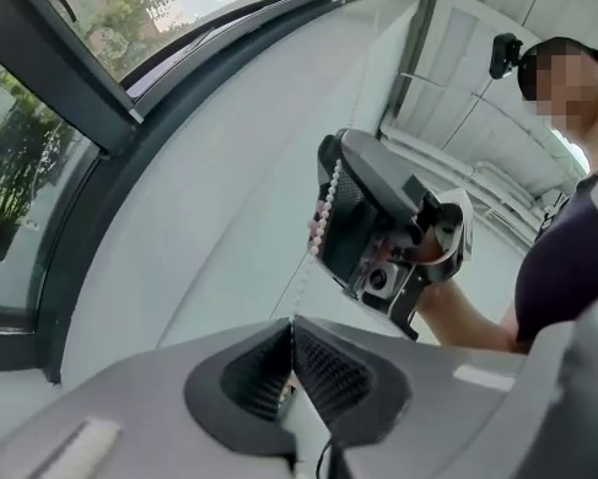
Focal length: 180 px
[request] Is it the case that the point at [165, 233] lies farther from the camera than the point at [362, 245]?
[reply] Yes.
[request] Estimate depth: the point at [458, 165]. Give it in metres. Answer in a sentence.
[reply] The point at [458, 165] sits about 1.344 metres away.
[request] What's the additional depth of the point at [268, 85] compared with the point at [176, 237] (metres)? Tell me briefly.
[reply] Estimated 0.056 metres.
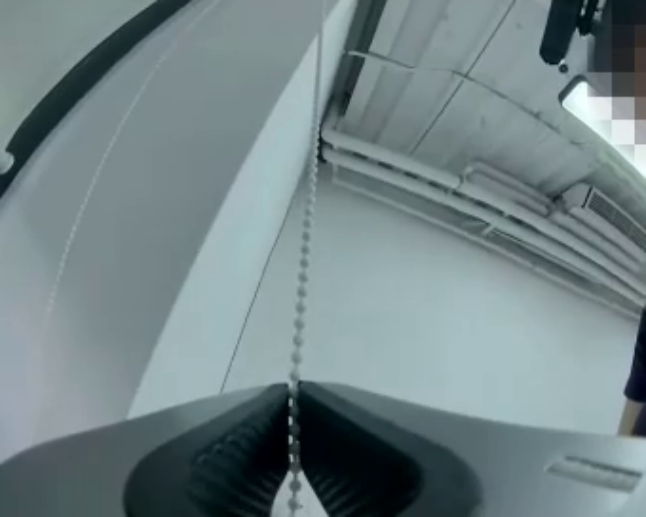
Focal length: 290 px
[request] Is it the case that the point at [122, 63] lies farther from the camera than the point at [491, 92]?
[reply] No.
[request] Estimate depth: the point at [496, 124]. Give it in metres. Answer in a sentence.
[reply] The point at [496, 124] sits about 1.705 metres away.
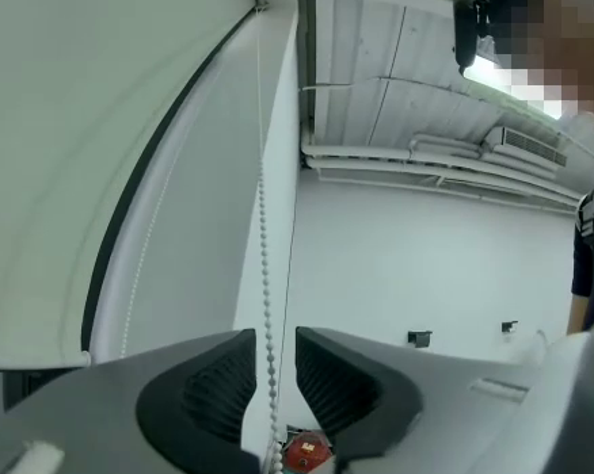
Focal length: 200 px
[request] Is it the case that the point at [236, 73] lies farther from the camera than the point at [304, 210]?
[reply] No.
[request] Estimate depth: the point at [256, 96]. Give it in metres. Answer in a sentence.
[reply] The point at [256, 96] sits about 0.367 metres away.
